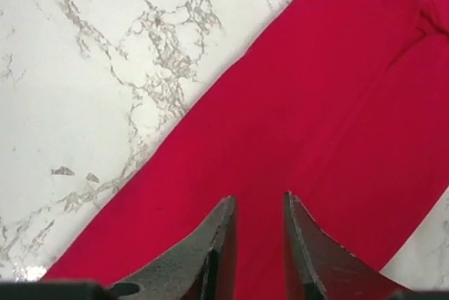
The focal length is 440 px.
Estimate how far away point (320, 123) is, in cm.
36.5
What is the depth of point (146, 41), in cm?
34.2
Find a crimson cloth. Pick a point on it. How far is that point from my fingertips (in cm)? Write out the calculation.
Where the fingertips would meet: at (258, 208), depth ≈ 14.9 cm
Crimson cloth: at (363, 97), depth ≈ 38.0 cm
Ahead = object depth - fingertip depth = 38.0 - 14.9 = 23.1 cm
Right of the fingertips ≈ 9.0 cm
Down from the fingertips ≈ -6.8 cm
Total distance = sqrt(ahead^2 + right^2 + down^2) = sqrt(23.1^2 + 9.0^2 + (-6.8)^2) = 25.7 cm
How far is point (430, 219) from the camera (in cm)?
38.0
